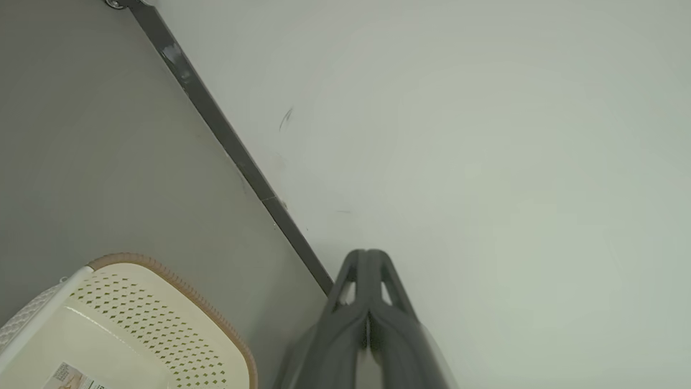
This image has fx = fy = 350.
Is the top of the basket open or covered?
Open

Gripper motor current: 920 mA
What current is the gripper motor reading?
The gripper motor current reads 920 mA.

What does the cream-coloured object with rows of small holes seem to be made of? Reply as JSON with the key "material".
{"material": "plastic"}

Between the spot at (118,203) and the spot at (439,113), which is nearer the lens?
the spot at (118,203)

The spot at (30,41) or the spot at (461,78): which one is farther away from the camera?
the spot at (461,78)

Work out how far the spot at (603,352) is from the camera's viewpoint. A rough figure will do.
975 millimeters

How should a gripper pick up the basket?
Grip it firmly by the rim and lift it slowly, keeping it level.

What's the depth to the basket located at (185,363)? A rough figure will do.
539 millimeters

